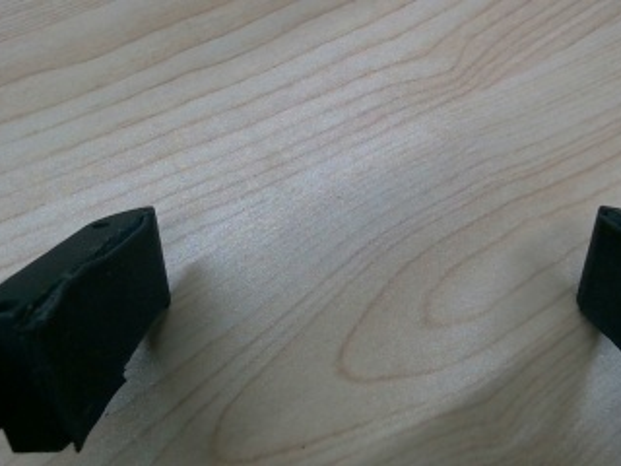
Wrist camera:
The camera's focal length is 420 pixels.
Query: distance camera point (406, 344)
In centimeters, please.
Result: 9.2 centimeters from the camera.
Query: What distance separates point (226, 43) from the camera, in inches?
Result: It's 5.0 inches away.
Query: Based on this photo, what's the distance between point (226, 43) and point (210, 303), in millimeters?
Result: ~78 millimeters
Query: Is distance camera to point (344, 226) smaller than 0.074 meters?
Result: No.
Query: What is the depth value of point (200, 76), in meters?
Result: Depth: 0.123 meters.
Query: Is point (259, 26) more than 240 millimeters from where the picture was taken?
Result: No.
